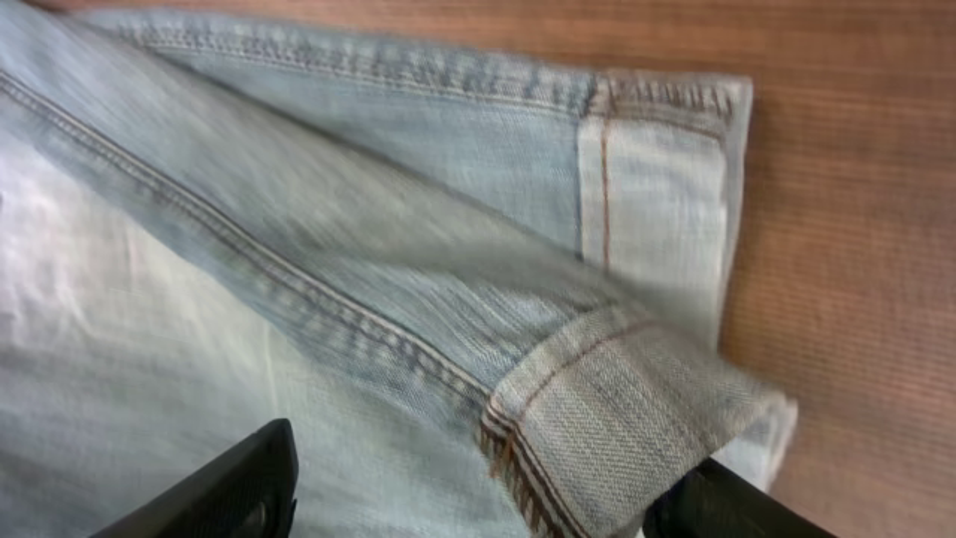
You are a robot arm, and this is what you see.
Left/right offset of the denim at pixel (369, 236) with respect to the end effector, in metres? No need to be exact.
left by 0.03 meters
Question for the scene: gripper goes 0.1 meters ahead in its facing direction — is the denim at pixel (369, 236) still beyond it? Return a boolean.
false
